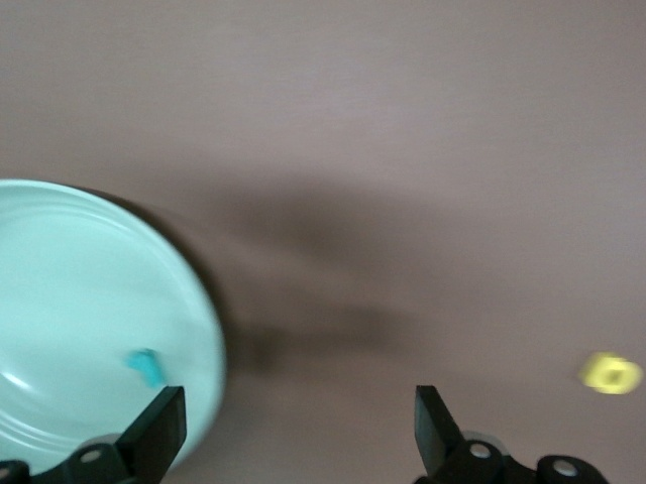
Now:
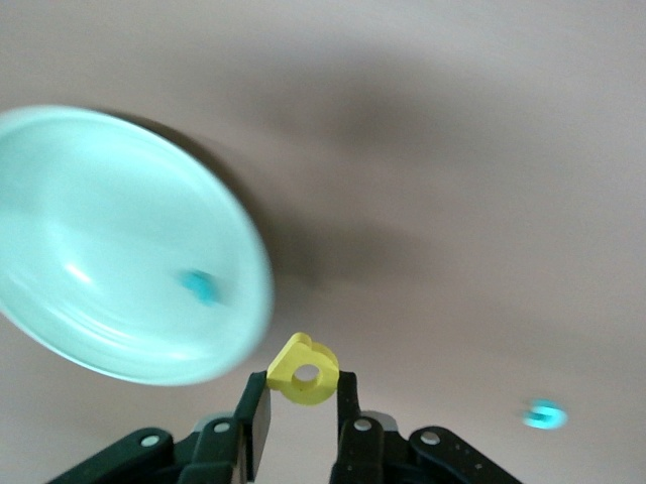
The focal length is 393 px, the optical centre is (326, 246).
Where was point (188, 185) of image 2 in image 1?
[137, 254]
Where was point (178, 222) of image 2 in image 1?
[124, 294]
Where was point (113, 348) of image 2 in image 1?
[35, 453]
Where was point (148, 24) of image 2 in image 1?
[106, 103]
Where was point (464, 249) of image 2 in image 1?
[420, 307]
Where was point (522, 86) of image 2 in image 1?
[450, 150]
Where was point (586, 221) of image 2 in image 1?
[529, 271]
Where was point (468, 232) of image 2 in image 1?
[422, 289]
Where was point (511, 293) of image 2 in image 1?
[471, 351]
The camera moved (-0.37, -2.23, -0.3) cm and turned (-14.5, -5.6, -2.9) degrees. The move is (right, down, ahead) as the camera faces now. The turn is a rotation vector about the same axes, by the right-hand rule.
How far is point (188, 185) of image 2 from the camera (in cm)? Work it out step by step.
Match in image 1: (137, 254)
Lens distortion: small
Corrected for the turn = (137, 254) rotated by (14.5, 5.6, 2.9) degrees = (180, 146)
Shift in y = 146 − 185 = -39 px
Pixels from centre = 146 − 246 = -100 px
Depth = (focal length × move down − pixels from centre × move ahead) / shift = (393 × (-2.23) − (-100) × (-0.3)) / (-39) = (-876.39 − 30) / (-39) = -906.39 / (-39) = 23.2 cm
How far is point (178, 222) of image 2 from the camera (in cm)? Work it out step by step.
Match in image 1: (124, 294)
Lens distortion: small
Corrected for the turn = (124, 294) rotated by (14.5, 5.6, 2.9) degrees = (170, 185)
Shift in y = 185 − 222 = -37 px
Pixels from centre = 185 − 246 = -61 px
Depth = (focal length × move down − pixels from centre × move ahead) / shift = (393 × (-2.23) − (-61) × (-0.3)) / (-37) = (-876.39 − 18.3) / (-37) = -894.69 / (-37) = 24.2 cm
